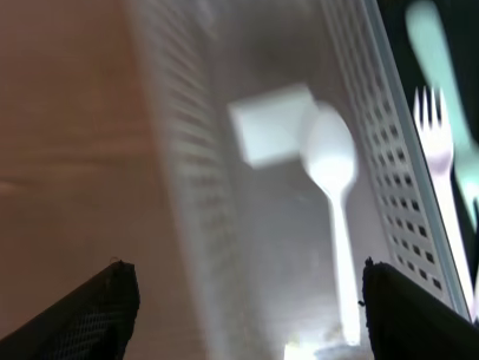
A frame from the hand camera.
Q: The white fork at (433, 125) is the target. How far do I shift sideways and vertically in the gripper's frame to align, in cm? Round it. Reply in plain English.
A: The alignment correction needed for the white fork at (433, 125) in the end effector's frame is 13 centimeters right and 3 centimeters down.
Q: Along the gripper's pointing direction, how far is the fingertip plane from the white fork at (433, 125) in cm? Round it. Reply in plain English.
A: Along the gripper's pointing direction, the white fork at (433, 125) lies ahead of the fingertips by 18 centimeters.
